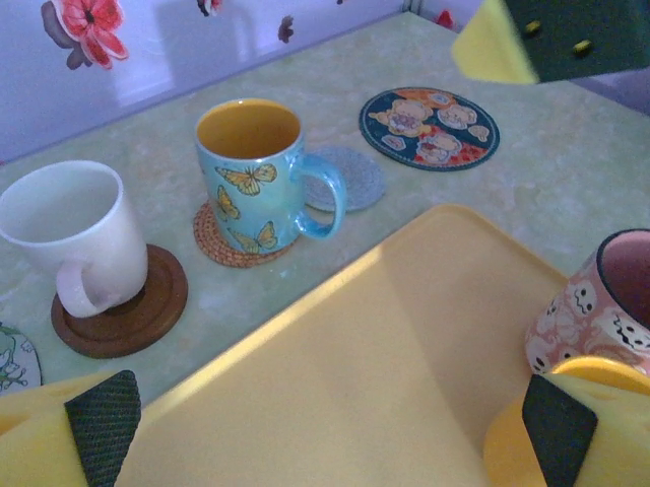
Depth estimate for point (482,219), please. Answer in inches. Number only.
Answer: 16
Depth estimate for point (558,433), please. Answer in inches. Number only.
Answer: 3
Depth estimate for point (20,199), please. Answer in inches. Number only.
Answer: 11
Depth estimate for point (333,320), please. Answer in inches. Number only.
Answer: 13
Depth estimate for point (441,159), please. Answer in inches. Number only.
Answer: 19
